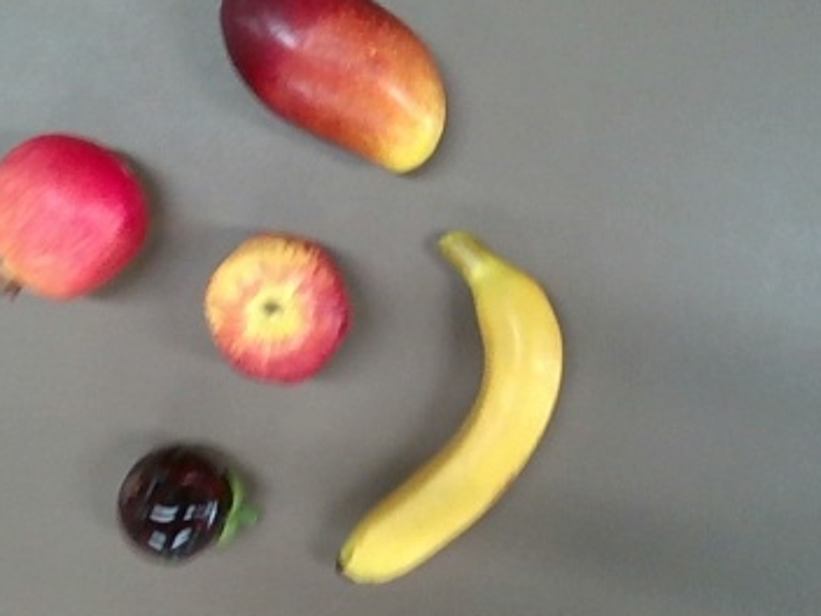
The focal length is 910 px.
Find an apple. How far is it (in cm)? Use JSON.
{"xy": [278, 309], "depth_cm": 42.0}
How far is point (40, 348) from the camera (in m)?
0.498
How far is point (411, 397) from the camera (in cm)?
49.2
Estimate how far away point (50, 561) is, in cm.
52.5
